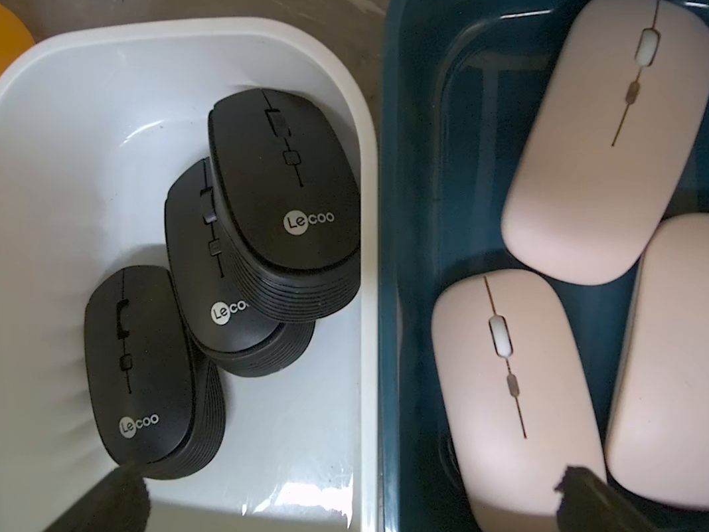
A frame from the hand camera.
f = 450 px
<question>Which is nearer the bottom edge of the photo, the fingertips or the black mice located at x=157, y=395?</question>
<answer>The fingertips are nearer the bottom of the photo than the black mice located at x=157, y=395.</answer>
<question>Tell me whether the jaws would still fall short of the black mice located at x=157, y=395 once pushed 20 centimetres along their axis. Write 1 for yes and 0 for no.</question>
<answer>0</answer>
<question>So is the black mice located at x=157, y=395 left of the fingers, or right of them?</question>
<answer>I'd say left.</answer>
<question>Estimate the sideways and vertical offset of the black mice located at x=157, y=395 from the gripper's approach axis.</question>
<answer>It's 8.2 centimetres to the left and 6.4 centimetres down.</answer>
